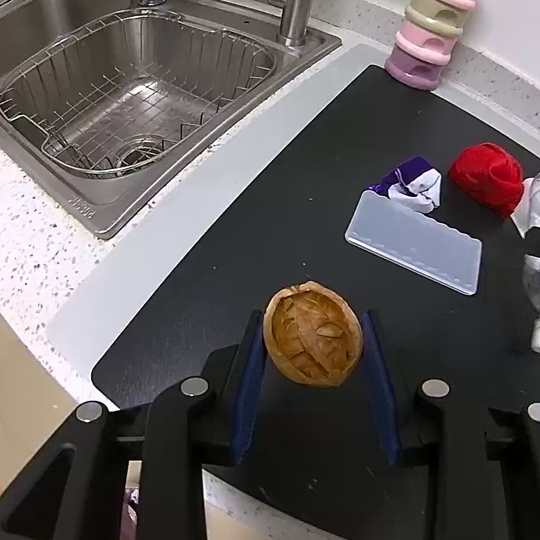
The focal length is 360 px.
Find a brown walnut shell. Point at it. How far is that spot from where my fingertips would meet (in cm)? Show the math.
Where the fingertips would meet: at (310, 326), depth: about 13.1 cm
Brown walnut shell: at (313, 341), depth: about 11.5 cm
Ahead = object depth - fingertip depth = 11.5 - 13.1 = -1.6 cm
Right of the fingertips: about 0.1 cm
Down from the fingertips: about 0.1 cm
Total distance = sqrt(ahead^2 + right^2 + down^2) = sqrt((-1.6)^2 + 0.1^2 + 0.1^2) = 1.6 cm
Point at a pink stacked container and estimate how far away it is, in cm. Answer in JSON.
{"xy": [439, 17], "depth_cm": 32.6}
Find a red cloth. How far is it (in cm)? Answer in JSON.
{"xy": [488, 175], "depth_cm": 27.0}
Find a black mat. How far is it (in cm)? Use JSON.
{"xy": [254, 230], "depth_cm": 24.8}
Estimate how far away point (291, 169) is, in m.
0.288
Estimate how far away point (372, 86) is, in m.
0.387
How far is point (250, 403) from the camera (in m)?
0.082
